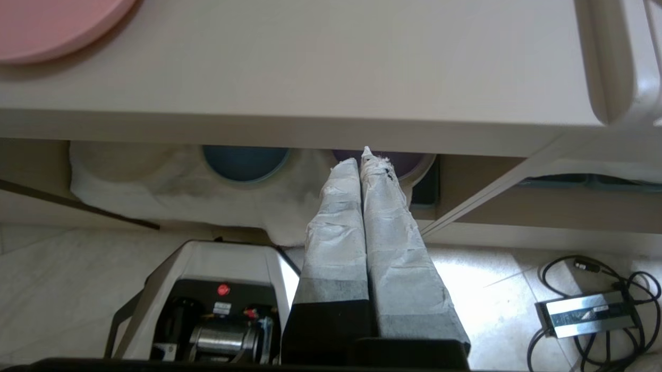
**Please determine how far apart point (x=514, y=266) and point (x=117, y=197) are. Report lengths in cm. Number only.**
110.3

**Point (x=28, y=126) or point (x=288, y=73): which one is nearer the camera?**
point (x=288, y=73)

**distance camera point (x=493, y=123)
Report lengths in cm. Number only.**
24.0

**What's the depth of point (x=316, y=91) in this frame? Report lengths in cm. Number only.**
25.3

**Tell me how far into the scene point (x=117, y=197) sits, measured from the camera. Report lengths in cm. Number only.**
77.8

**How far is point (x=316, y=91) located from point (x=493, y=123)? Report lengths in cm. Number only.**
12.9

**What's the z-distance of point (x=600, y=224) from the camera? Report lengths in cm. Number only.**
70.4

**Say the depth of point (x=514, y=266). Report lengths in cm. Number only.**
103.3

